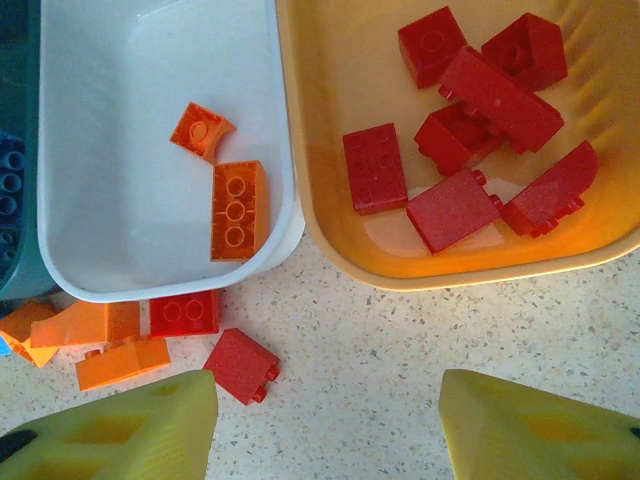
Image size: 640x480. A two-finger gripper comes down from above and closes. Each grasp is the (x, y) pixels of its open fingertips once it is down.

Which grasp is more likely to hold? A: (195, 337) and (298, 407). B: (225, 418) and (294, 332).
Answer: B

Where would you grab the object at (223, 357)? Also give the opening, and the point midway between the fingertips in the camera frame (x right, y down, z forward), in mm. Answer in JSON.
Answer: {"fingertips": [[201, 376], [297, 352]], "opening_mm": 70, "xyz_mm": [-48, 79, 254]}

